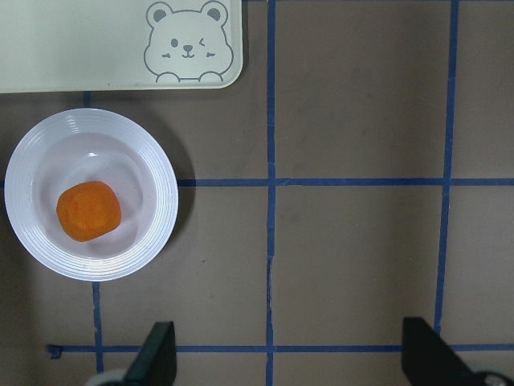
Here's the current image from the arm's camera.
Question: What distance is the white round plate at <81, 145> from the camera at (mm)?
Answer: Around 475 mm

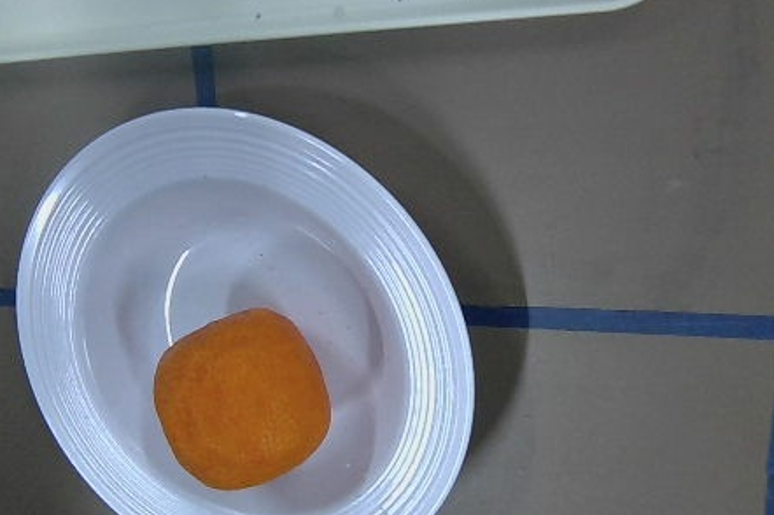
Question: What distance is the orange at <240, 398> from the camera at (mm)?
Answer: Around 316 mm

